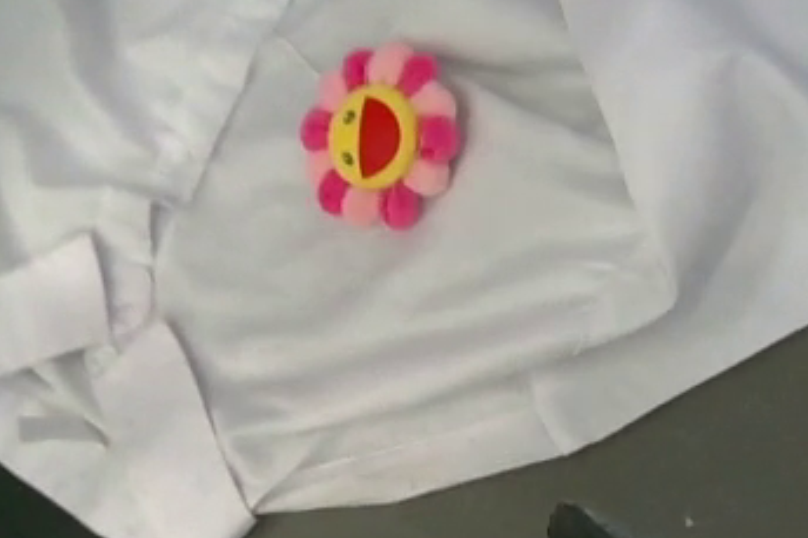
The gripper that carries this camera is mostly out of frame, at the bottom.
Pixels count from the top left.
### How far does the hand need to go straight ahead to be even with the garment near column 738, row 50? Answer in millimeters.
186 millimeters

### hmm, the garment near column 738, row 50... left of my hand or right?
right

